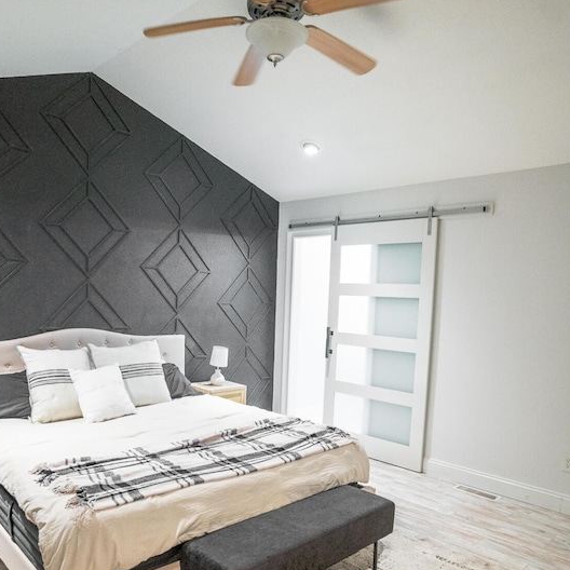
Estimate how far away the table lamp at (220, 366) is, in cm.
480.5
